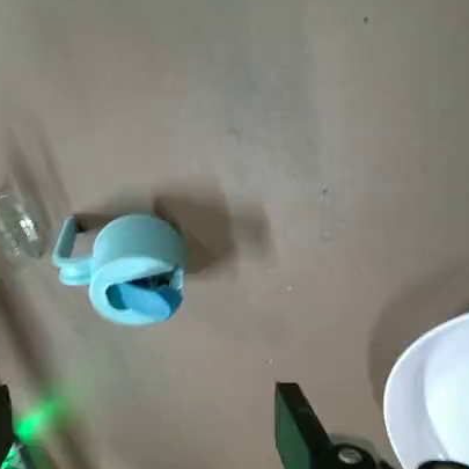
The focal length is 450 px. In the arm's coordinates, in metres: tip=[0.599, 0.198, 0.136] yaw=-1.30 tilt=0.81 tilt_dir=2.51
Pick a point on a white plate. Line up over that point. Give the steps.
White plate: pixel (461, 402)
Going straight down, the gripper lands at: (314, 226)
Offset right in the image ≈ 0.093 m
Offset up in the image ≈ -0.068 m
Image right, in the arm's axes = (cos(yaw), sin(yaw)) = (cos(-1.30), sin(-1.30)) = (0.267, -0.964)
Image up, in the arm's axes = (-sin(yaw), cos(yaw)) = (0.964, 0.267)
Move = offset right × image right + offset up × image up = 0.093 × (0.267, -0.964) + (-0.068) × (0.964, 0.267) = (-0.041, -0.108) m
Target = tip + move = (0.599, 0.198) + (-0.041, -0.108) = (0.558, 0.090) m
Length of the move = √((-0.041)² + (-0.108)²) = 0.116 m
Lined up before moving (within 0.02 m)? 0.116 ≥ 0.02, so no
